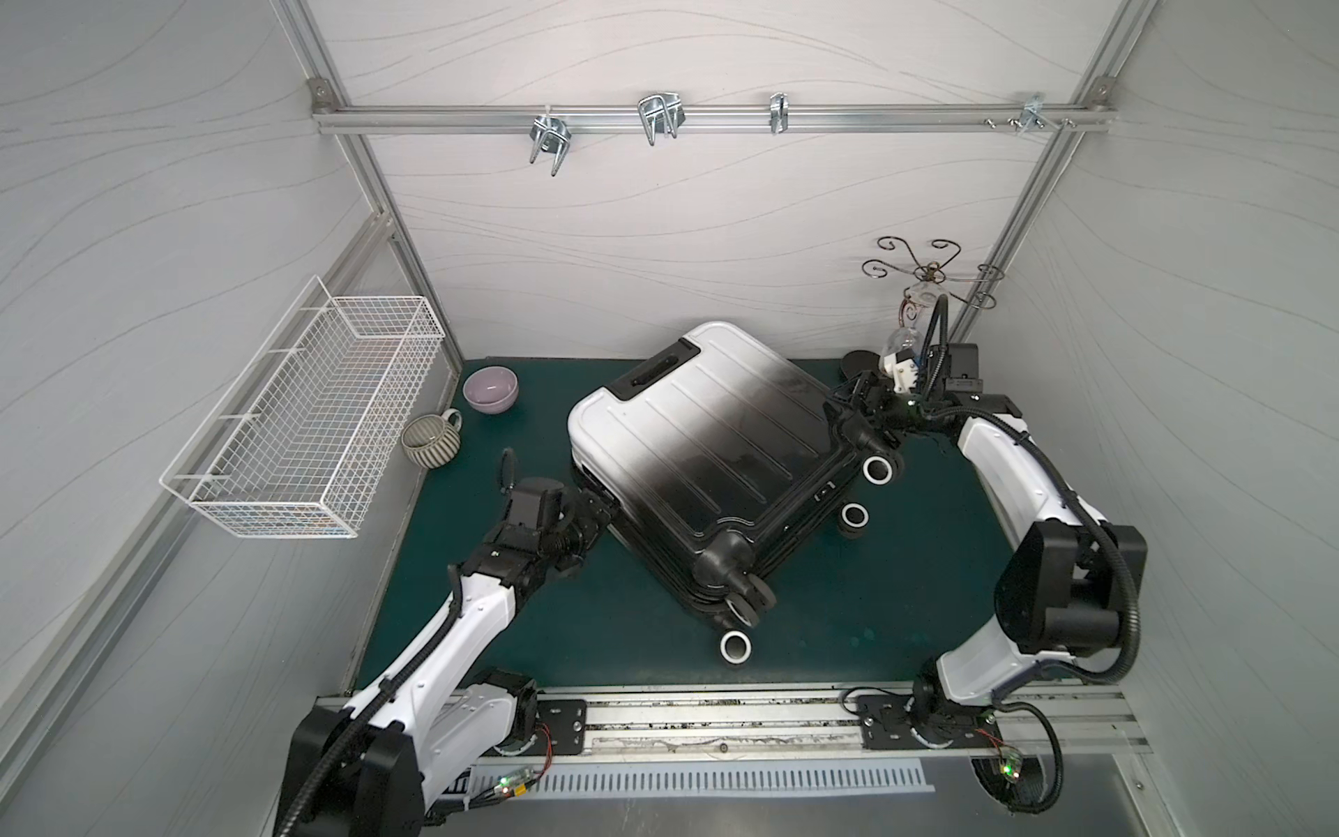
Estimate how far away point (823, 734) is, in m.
0.749
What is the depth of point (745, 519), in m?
0.731
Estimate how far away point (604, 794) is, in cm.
70.2
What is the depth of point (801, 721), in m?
0.770
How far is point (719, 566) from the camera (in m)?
0.696
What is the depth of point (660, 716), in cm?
76.4
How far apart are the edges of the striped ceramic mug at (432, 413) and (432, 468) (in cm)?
12.2
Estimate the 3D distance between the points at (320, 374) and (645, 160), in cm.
63.1
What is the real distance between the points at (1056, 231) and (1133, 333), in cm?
26.4
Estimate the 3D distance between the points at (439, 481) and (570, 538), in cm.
44.3
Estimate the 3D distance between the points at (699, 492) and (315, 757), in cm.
49.7
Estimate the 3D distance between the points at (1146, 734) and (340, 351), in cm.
134.3
